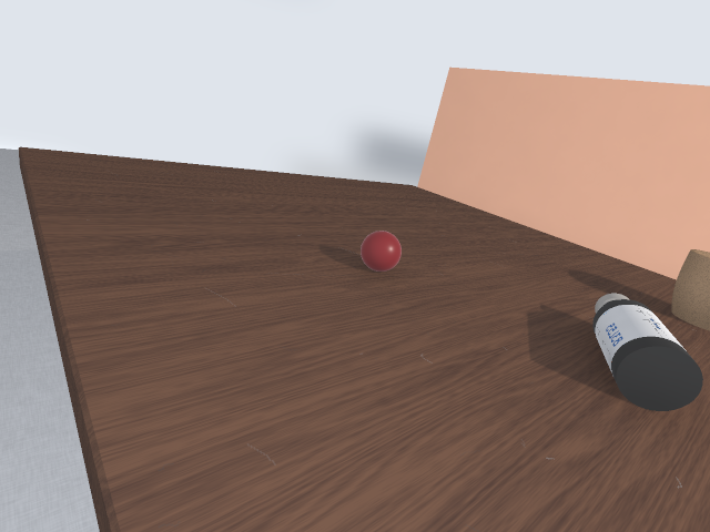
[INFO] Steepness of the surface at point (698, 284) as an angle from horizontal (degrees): 85°
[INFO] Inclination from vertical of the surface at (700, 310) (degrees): 15°
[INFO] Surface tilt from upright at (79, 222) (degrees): 90°
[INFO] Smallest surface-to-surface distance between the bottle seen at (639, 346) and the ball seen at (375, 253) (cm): 17.3 cm
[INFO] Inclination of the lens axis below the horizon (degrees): 20°
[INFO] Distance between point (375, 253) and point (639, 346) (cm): 20.8 cm
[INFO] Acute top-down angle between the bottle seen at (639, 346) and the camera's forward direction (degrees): 18°
